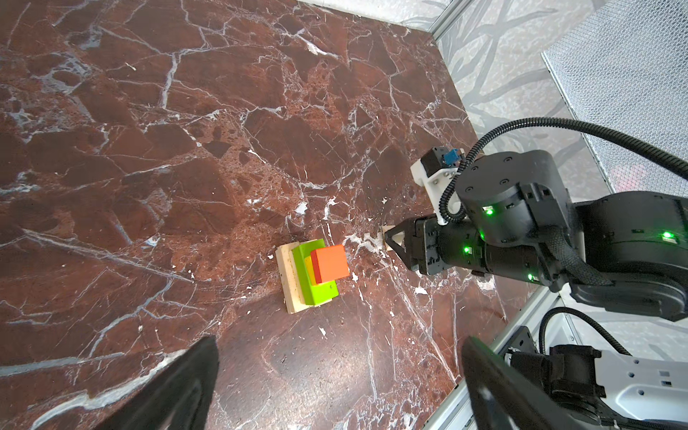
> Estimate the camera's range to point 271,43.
approx. 0.40 m
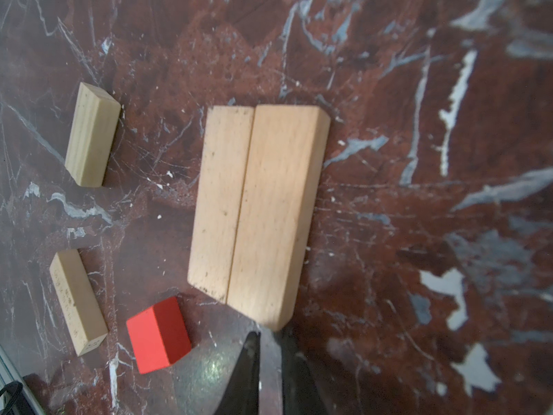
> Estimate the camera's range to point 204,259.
approx. 0.10 m
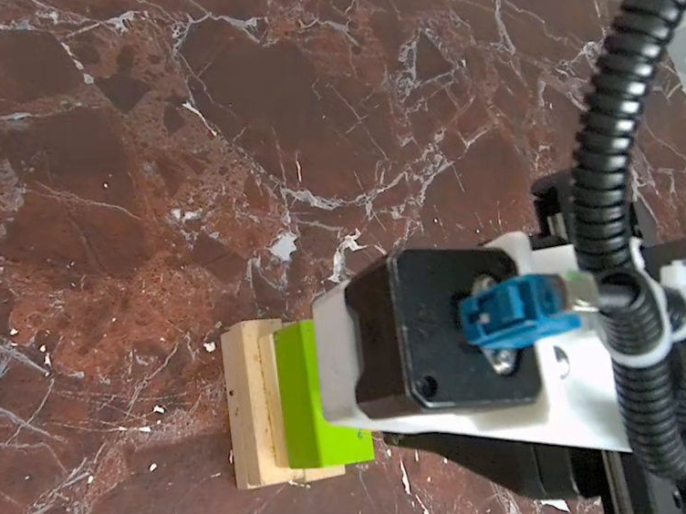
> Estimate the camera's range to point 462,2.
approx. 0.56 m
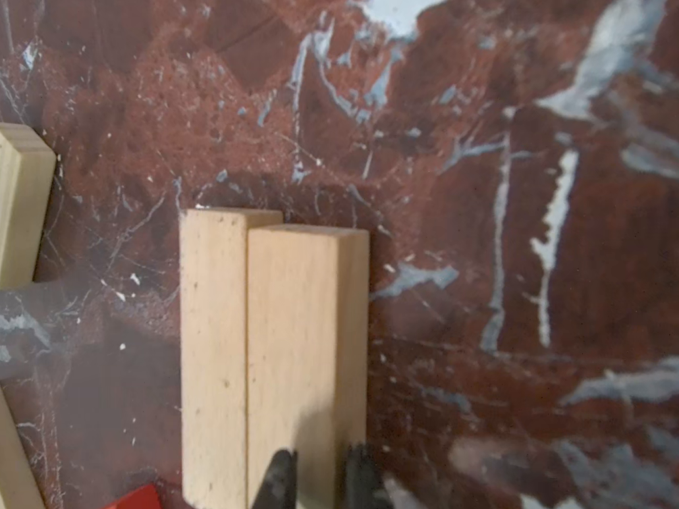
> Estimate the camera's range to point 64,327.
approx. 0.18 m
